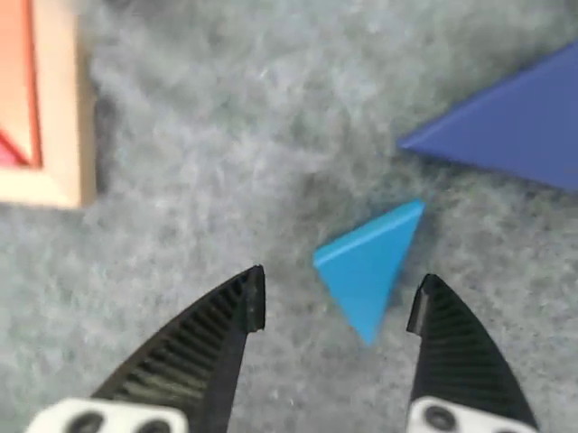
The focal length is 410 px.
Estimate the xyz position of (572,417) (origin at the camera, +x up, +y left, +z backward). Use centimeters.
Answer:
(-7.6, -10.6, -15.0)

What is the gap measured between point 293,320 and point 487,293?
0.205 feet

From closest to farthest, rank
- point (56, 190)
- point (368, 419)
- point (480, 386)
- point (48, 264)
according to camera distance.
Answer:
point (480, 386), point (56, 190), point (48, 264), point (368, 419)

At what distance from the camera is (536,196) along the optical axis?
0.392 feet

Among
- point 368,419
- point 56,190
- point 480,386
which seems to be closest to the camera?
point 480,386

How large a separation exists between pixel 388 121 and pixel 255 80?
0.038m

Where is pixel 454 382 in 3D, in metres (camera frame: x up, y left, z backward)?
(-0.034, -0.034, -0.082)

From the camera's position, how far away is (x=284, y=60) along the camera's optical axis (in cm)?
10.7

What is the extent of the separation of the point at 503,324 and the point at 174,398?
0.109 m

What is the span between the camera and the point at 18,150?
0.347 ft

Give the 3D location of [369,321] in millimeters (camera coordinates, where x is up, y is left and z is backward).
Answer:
(-34, -26, -126)

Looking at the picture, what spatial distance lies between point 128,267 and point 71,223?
0.021 metres

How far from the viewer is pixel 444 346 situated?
0.302 feet

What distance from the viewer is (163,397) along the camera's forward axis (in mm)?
79

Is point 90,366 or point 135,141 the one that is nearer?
point 135,141

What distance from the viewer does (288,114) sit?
0.367ft

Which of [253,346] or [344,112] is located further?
[253,346]

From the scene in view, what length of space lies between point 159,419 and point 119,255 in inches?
2.67

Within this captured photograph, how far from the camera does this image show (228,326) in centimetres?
10.0

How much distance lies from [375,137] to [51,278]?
0.358 ft

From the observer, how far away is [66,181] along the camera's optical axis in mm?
109

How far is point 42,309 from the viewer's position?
136 mm

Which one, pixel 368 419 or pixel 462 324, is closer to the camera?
pixel 462 324
